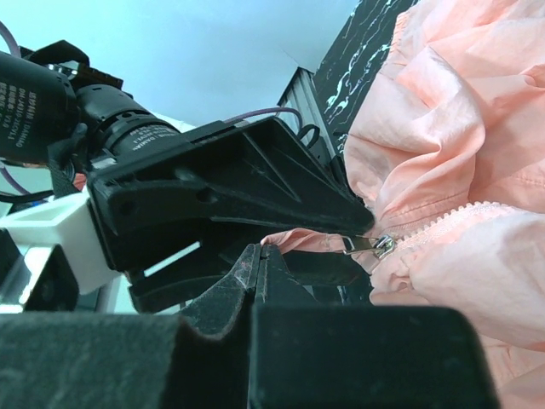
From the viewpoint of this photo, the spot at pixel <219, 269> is 7.8 in away.
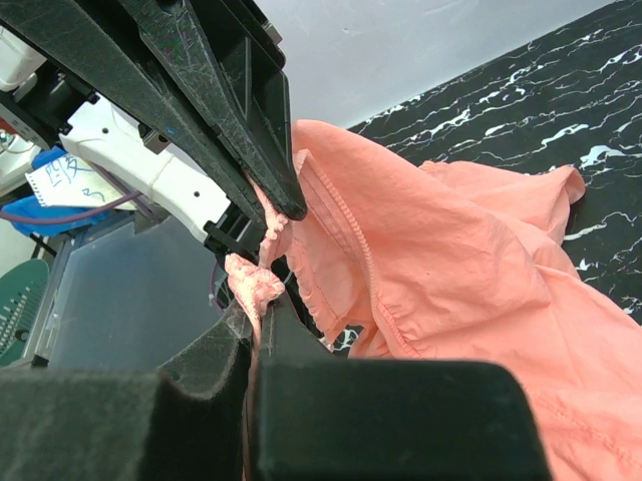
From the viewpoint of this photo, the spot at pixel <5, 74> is 14.7 in away.
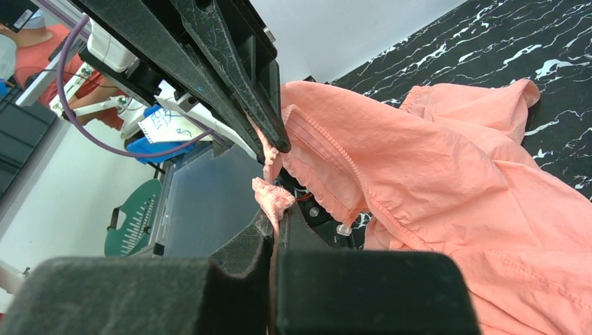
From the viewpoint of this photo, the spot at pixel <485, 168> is 12.0 in away.
